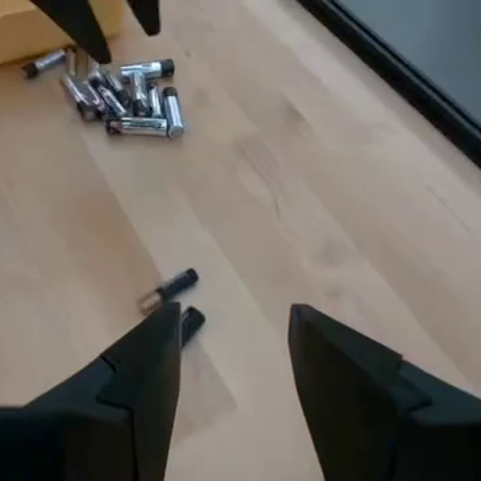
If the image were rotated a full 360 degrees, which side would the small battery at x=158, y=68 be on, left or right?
left
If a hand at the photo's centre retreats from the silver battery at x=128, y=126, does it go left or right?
right
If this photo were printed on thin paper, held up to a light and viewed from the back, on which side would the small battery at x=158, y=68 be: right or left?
right
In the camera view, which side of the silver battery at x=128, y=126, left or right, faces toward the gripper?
right
